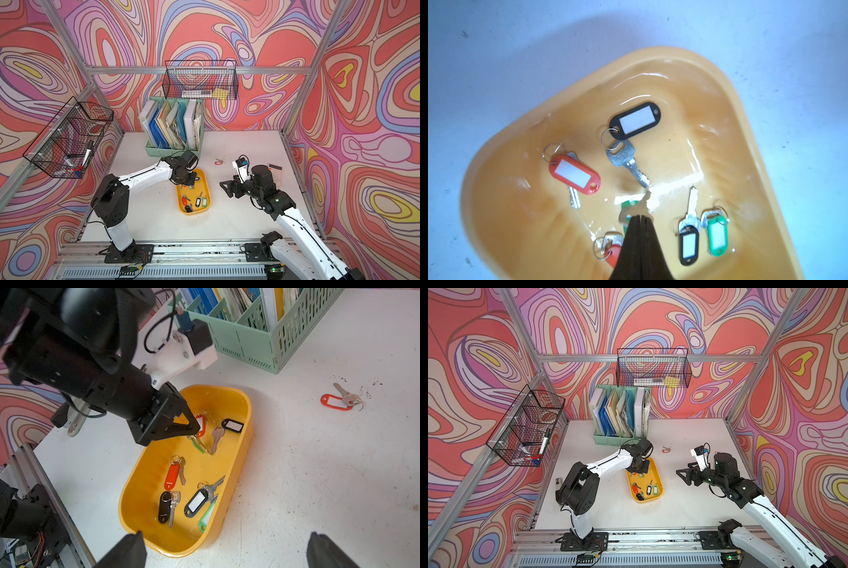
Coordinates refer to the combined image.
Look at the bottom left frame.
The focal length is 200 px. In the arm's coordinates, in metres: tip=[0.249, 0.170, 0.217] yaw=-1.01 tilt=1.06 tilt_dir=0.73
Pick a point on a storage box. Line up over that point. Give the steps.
Storage box: at (143, 498)
Going straight down, the gripper lands at: (278, 562)
Offset right in the image ≈ -0.214 m
Offset up in the image ≈ 0.088 m
Image right, in the arm's axes = (cos(yaw), sin(yaw)) = (cos(-1.01), sin(-1.01)) = (0.532, -0.847)
Image up, in the arm's axes = (-sin(yaw), cos(yaw)) = (0.847, 0.532)
Move = offset right · image right + offset up · image up = -0.214 · (0.532, -0.847) + 0.088 · (0.847, 0.532) = (-0.039, 0.228) m
New position = tip + move = (0.249, 0.170) + (-0.039, 0.228) = (0.210, 0.398) m
Length of the move = √((-0.039)² + 0.228²) = 0.231 m
Lined up before the move (within 0.02 m)? 0.231 ≥ 0.02, so no
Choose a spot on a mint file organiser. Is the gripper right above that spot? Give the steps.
Mint file organiser: at (263, 343)
Going straight down, the gripper lands at: (278, 562)
Offset right in the image ≈ 0.020 m (measured parallel to the ground, though from here the point appears left of the landing spot)
Offset up in the image ≈ 0.310 m
Image right, in the arm's axes = (cos(yaw), sin(yaw)) = (cos(-1.01), sin(-1.01)) = (0.532, -0.847)
Image up, in the arm's axes = (-sin(yaw), cos(yaw)) = (0.847, 0.532)
Move = offset right · image right + offset up · image up = 0.020 · (0.532, -0.847) + 0.310 · (0.847, 0.532) = (0.273, 0.148) m
New position = tip + move = (0.249, 0.170) + (0.273, 0.148) = (0.522, 0.318) m
Length of the move = √(0.273² + 0.148²) = 0.311 m
Lined up (within 0.02 m)? 0.311 ≥ 0.02, so no
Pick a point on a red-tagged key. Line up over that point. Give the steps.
Red-tagged key: at (339, 400)
Going straight down, the gripper lands at: (278, 562)
Offset right in the image ≈ 0.128 m
Offset up in the image ≈ 0.214 m
Image right, in the arm's axes = (cos(yaw), sin(yaw)) = (cos(-1.01), sin(-1.01)) = (0.532, -0.847)
Image up, in the arm's axes = (-sin(yaw), cos(yaw)) = (0.847, 0.532)
Move = offset right · image right + offset up · image up = 0.128 · (0.532, -0.847) + 0.214 · (0.847, 0.532) = (0.249, 0.005) m
New position = tip + move = (0.249, 0.170) + (0.249, 0.005) = (0.498, 0.175) m
Length of the move = √(0.249² + 0.005²) = 0.249 m
Lined up before the move (within 0.02 m)? 0.249 ≥ 0.02, so no
